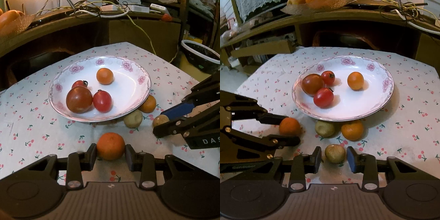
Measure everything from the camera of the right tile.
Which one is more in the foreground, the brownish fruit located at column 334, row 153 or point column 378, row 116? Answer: The brownish fruit located at column 334, row 153
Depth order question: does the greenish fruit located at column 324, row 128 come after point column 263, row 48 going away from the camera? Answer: Nope
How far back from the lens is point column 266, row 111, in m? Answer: Approx. 0.176 meters
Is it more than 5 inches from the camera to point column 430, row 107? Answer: Yep
